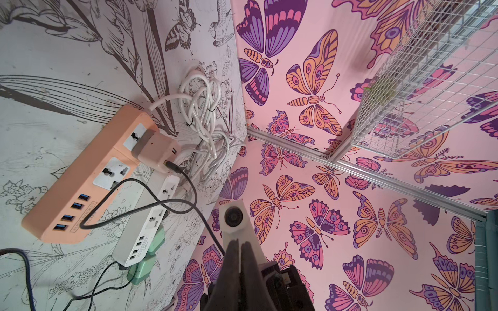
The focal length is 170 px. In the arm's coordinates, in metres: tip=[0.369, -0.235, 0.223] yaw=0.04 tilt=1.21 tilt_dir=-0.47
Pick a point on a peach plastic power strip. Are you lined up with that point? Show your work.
Peach plastic power strip: pixel (52, 220)
Where the gripper would land if it went straight down: (9, 132)
Error right in the image ≈ -0.041 m (as if seen from straight overhead; perspective puts the point's pixel right of the landing spot)
Error up in the image ≈ -0.066 m
Image right, in the arm's axes = (cos(yaw), sin(yaw)) = (cos(0.04), sin(0.04)) = (0.999, 0.040)
Image up, in the arm's axes = (-sin(yaw), cos(yaw)) = (-0.040, 0.999)
Move = error right × image right + error up × image up = -0.041 × (0.999, 0.040) + (-0.066) × (-0.040, 0.999) = (-0.038, -0.068) m
Goal = tip + move = (0.369, -0.235) + (-0.038, -0.068) = (0.331, -0.303) m
Length of the move = √((-0.038)² + (-0.068)²) = 0.078 m
Lined up (within 0.02 m)? 0.078 ≥ 0.02, so no
